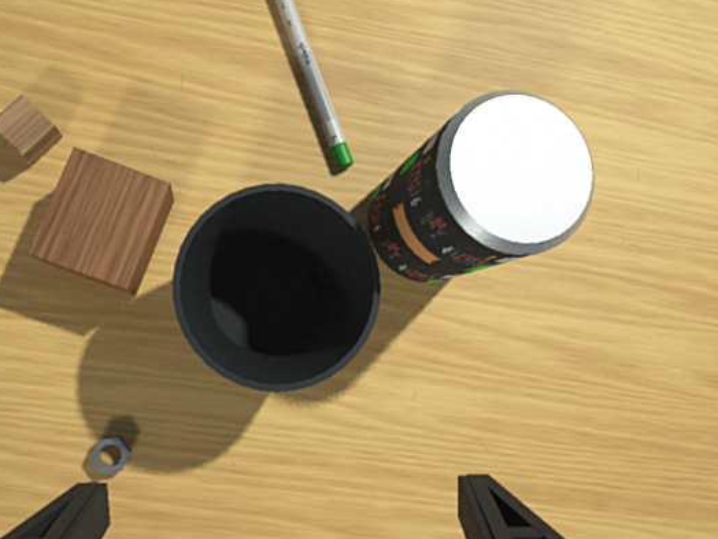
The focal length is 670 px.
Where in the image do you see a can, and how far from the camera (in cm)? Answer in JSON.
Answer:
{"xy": [484, 189], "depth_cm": 25.6}

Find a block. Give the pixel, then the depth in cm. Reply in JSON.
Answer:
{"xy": [103, 221], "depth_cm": 30.2}

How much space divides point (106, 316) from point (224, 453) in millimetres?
92

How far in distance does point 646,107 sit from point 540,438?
212 millimetres

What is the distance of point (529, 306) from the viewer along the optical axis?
0.387 meters

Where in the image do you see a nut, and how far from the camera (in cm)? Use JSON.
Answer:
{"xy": [107, 466], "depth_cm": 32.0}

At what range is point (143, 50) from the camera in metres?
0.354

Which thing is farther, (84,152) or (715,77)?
(715,77)

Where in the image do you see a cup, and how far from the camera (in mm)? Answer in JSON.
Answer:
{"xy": [276, 287], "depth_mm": 352}

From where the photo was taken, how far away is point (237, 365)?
29.2 centimetres

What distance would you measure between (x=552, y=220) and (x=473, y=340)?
131 millimetres

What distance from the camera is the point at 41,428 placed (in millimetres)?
323

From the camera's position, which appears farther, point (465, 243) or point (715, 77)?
point (715, 77)

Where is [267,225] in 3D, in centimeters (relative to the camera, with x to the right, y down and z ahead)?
(-4.4, -2.1, 32.4)

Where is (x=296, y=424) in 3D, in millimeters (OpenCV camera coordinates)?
(-33, 81, 350)

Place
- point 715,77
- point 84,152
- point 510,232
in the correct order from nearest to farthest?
point 510,232, point 84,152, point 715,77

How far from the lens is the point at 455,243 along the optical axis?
27.4 cm

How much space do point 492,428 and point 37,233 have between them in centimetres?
25.3

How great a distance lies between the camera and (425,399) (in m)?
0.367

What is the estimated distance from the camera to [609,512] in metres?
0.384

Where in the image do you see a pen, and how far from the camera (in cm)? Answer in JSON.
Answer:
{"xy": [310, 69], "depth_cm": 36.4}

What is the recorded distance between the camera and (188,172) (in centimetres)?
35.2
